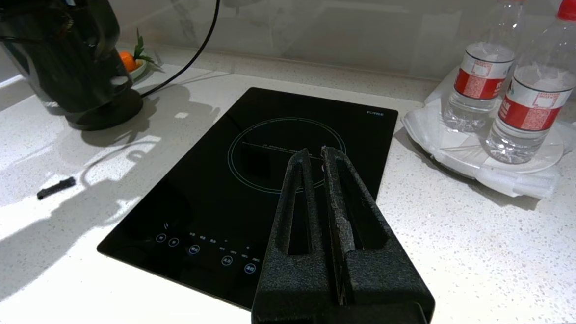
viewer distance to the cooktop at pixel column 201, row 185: 47.2 cm
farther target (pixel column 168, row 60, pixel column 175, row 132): pixel column 168, row 60
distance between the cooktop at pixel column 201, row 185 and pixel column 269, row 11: 38.9 cm
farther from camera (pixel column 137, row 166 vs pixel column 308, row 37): pixel column 308, row 37
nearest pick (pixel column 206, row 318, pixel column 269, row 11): pixel column 206, row 318
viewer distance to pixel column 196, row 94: 68.7 cm
